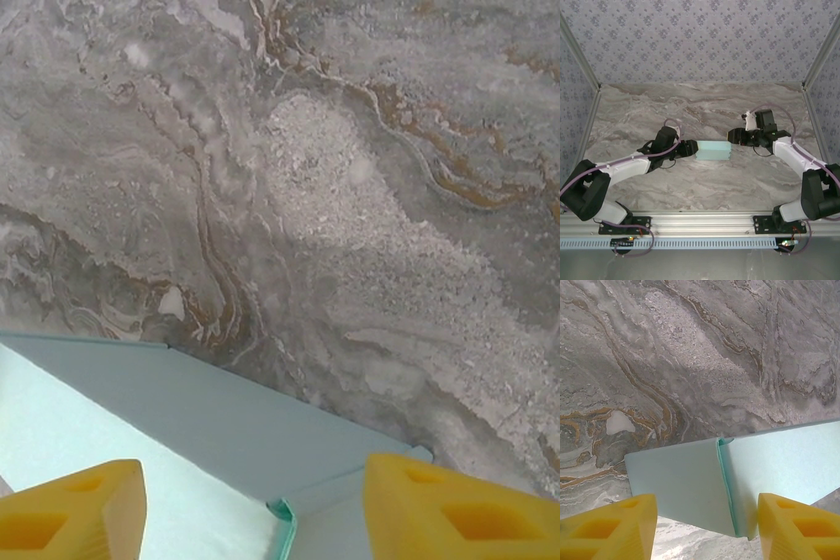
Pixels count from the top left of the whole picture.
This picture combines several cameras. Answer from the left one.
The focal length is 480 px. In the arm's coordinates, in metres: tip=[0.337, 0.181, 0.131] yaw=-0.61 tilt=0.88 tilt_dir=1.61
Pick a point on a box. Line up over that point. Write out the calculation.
Box: pixel (160, 420)
Where the gripper would land: (431, 439)
Gap right in the image ~ -0.053 m
Gap up in the image ~ 0.009 m
Image right, in the arm's axes = (cos(yaw), sin(yaw)) = (cos(-0.61), sin(-0.61)) = (0.820, -0.573)
Image up, in the arm's axes = (-sin(yaw), cos(yaw)) = (0.573, 0.820)
Move = gap right * image right + gap up * image up = -0.053 * (0.820, -0.573) + 0.009 * (0.573, 0.820) = (-0.038, 0.038) m
Target = tip + move = (0.337, 0.181) + (-0.038, 0.038) = (0.299, 0.219) m
Length of the move = sqrt((-0.038)**2 + 0.038**2) = 0.054 m
Lined up before the move (within 0.02 m)? 0.054 >= 0.02, so no
